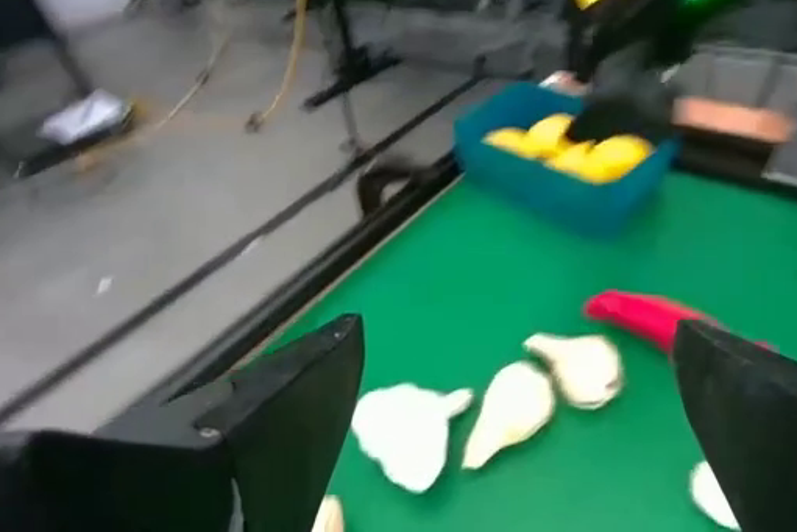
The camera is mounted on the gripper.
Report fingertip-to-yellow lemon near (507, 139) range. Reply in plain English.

About 400 millimeters from the yellow lemon near (507, 139).

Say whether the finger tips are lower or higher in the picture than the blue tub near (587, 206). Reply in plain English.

The finger tips are lower in the picture.

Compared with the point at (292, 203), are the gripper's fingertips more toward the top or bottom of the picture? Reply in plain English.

The gripper's fingertips are closer to the bottom edge than the point at (292, 203).

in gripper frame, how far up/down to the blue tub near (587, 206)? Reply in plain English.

Move the gripper 55 millimeters down.

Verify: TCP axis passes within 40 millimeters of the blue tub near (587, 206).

No

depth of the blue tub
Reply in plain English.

Somewhere near 438 millimeters.

